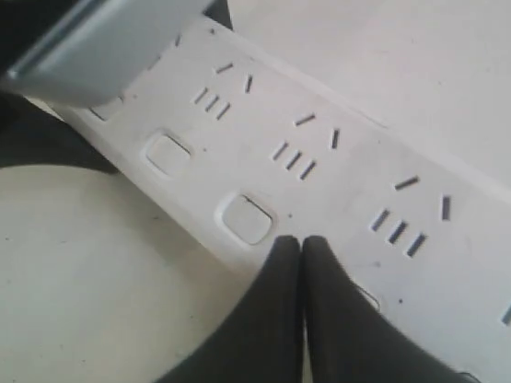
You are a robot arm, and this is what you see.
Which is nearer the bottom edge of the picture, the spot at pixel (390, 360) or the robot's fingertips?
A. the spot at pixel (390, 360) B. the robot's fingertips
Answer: A. the spot at pixel (390, 360)
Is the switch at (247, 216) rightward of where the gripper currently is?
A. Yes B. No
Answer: B. No
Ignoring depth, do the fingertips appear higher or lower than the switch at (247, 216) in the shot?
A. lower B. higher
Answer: A. lower
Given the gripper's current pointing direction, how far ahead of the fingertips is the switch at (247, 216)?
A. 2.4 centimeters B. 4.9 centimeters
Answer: A. 2.4 centimeters
